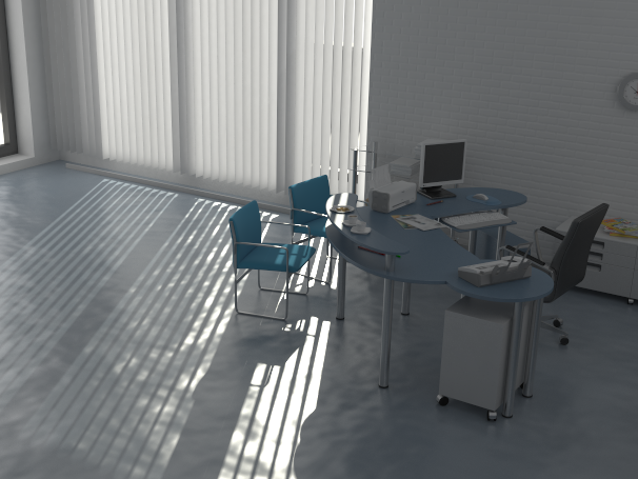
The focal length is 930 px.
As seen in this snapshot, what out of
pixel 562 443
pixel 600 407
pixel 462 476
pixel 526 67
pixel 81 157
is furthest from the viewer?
pixel 81 157

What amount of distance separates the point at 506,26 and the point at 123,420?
4.36 metres

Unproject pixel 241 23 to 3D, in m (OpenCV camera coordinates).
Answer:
(-0.74, -2.06, 8.96)

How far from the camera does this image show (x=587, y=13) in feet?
23.3

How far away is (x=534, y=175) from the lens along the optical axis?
766cm

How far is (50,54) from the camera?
10362 millimetres

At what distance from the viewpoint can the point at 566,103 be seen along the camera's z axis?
7370 mm

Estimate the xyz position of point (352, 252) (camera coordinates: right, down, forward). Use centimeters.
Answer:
(20, 8, 573)

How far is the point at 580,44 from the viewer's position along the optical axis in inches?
283

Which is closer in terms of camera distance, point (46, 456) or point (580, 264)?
point (46, 456)

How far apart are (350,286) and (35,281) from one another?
2.44 m

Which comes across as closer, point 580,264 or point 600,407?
point 600,407

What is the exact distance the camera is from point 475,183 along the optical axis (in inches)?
313

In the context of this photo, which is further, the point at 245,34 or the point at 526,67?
the point at 245,34

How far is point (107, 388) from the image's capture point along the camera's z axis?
5.56 meters

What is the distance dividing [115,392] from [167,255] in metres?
2.44

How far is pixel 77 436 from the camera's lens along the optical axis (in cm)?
503

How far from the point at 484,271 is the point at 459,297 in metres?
1.89

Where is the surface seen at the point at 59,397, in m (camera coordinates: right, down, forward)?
(-1.53, 0.93, 5.44)

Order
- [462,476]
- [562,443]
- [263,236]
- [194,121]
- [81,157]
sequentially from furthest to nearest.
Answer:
[81,157] > [194,121] > [263,236] > [562,443] > [462,476]

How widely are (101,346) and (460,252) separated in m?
2.41

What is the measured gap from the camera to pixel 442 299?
7049mm

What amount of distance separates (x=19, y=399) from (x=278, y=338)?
1754 millimetres
